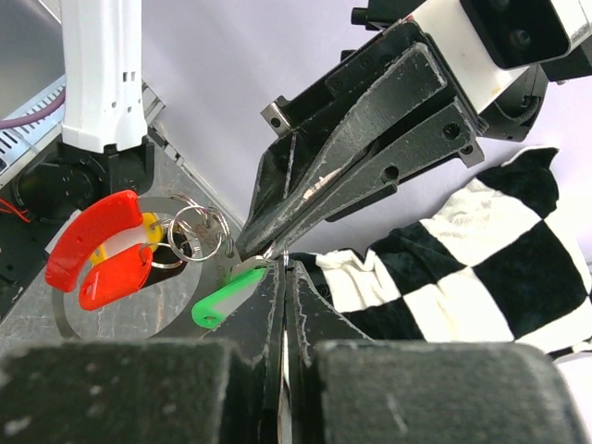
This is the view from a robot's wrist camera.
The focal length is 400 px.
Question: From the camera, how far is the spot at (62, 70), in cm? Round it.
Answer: 54 centimetres from the camera.

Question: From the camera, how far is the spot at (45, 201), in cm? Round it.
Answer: 40 centimetres from the camera.

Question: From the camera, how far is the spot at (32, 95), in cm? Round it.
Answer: 48 centimetres from the camera.

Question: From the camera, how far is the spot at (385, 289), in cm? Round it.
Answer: 68 centimetres from the camera.

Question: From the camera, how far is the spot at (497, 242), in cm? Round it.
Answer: 67 centimetres from the camera.

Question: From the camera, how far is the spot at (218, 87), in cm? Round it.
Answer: 67 centimetres from the camera.

